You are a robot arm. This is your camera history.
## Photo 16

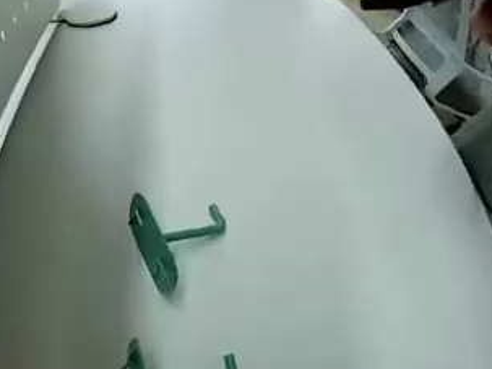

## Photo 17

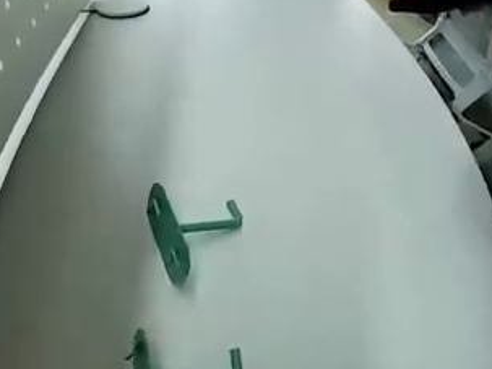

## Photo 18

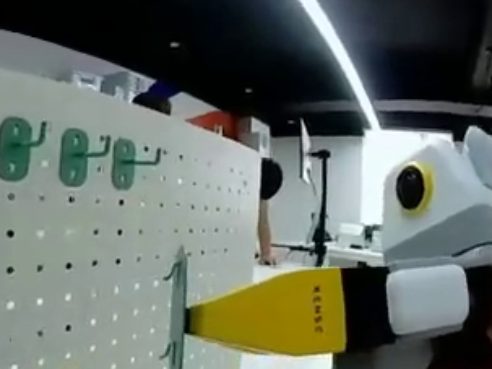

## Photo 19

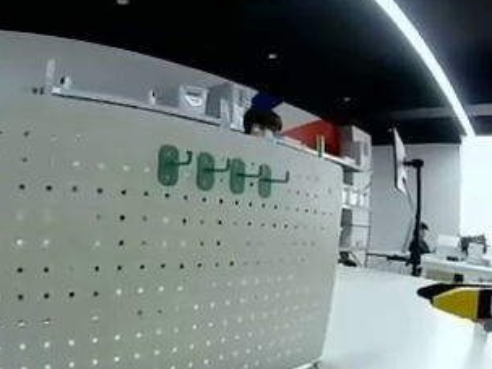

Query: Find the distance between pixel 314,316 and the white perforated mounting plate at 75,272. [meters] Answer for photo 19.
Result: 0.43 m.
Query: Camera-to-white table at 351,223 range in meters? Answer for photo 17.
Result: 0.18 m.
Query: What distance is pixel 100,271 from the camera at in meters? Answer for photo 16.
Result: 0.13 m.
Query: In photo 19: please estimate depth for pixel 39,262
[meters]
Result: 0.27 m.
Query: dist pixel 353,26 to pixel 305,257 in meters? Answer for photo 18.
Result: 2.30 m.
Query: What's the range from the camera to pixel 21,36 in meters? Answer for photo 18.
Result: 2.36 m.
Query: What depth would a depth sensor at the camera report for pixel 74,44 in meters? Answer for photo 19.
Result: 2.61 m.
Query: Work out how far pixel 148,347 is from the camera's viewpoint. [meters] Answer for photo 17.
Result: 0.12 m.
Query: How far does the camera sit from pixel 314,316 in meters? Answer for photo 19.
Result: 0.57 m.
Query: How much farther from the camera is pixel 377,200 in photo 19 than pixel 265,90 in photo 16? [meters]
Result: 5.06 m.
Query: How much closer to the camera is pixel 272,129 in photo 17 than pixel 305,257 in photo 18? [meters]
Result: 2.26 m.
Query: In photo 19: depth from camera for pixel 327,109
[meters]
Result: 4.73 m.
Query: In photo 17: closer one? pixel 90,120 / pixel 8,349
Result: Pixel 8,349.
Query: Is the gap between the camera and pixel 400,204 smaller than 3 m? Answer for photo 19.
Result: No.
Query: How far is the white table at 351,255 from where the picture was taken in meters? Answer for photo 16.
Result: 0.17 m.
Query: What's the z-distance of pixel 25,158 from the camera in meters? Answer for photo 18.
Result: 0.20 m.
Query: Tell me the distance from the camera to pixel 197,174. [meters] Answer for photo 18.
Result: 0.38 m.
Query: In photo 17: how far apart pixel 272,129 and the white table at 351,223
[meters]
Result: 0.07 m.
